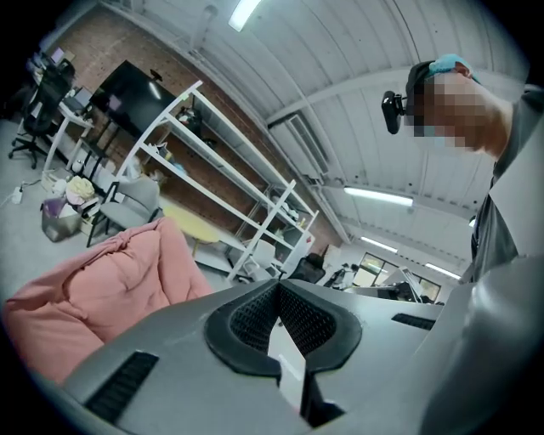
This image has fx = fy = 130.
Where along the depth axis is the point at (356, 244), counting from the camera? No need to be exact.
The distance between the lens and the point at (356, 244) is 547 cm.
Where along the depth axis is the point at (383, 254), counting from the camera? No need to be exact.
The distance between the lens and the point at (383, 254) is 450 cm.
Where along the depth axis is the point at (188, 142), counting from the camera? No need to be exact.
The distance between the lens and the point at (188, 142) is 161 cm.
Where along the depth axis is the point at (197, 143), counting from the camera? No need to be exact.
The distance between the lens and the point at (197, 143) is 127 cm.
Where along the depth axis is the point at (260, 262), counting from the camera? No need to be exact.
The distance between the lens and the point at (260, 262) is 223 cm.
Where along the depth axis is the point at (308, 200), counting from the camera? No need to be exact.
The distance between the lens and the point at (308, 200) is 362 cm.
